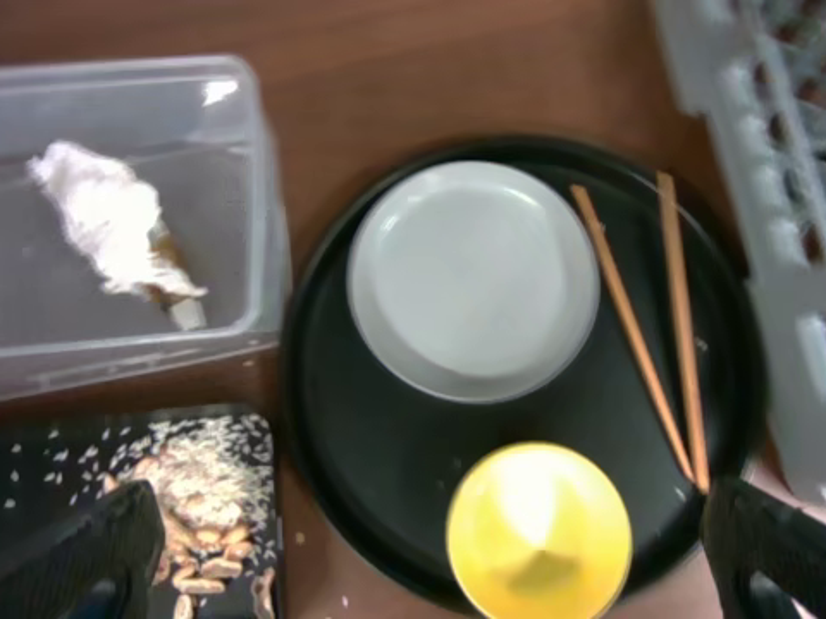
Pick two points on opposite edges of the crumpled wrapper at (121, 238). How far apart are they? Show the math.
Physical span ~ 6.1 cm
Edges: (86, 258), (161, 216)
Apparent span = sqrt((161 - 86)**2 + (258 - 216)**2) = 86 px
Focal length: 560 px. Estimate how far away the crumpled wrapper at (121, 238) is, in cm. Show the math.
Depth = focal length * physical span / apparent span = 560 * 6.1 / 86 = 39.7 cm
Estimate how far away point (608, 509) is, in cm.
37.9
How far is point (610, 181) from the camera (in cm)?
45.6
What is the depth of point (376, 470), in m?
0.424
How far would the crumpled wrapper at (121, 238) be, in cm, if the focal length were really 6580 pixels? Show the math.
Depth = focal length * physical span / apparent span = 6580 * 6.1 / 86 = 466.7 cm
